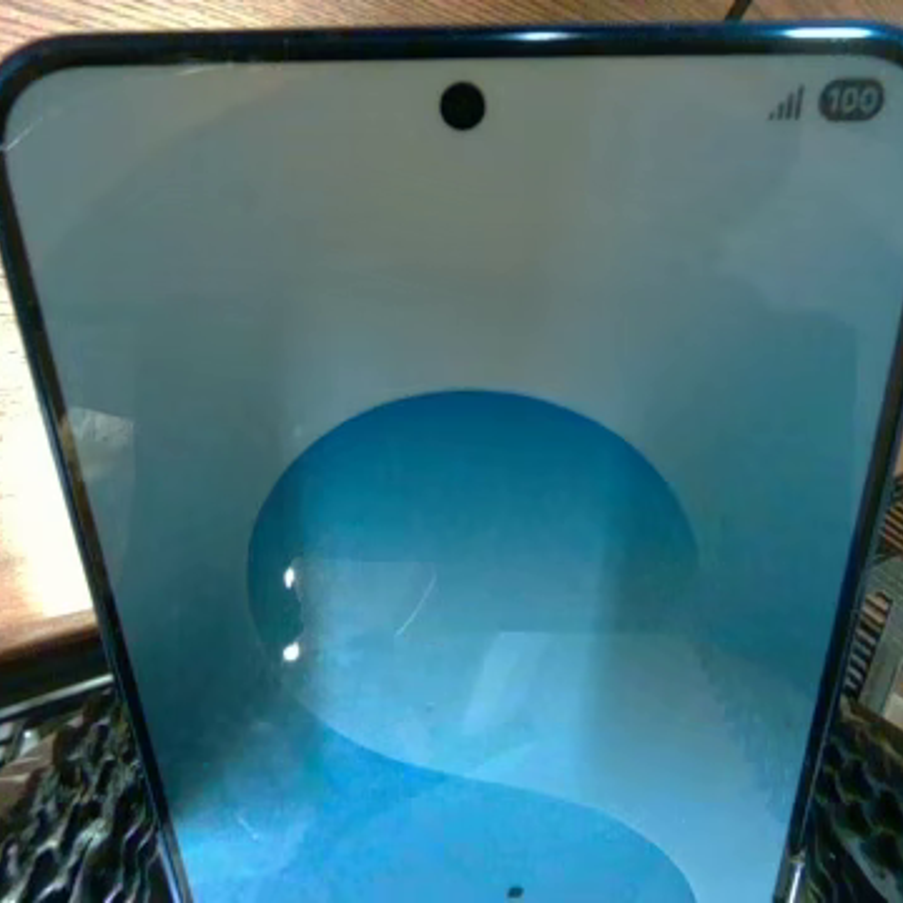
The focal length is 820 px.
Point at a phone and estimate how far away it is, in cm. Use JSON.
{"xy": [470, 289], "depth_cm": 6.9}
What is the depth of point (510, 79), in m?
0.063
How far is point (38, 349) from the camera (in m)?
0.073
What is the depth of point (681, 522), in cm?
7.9
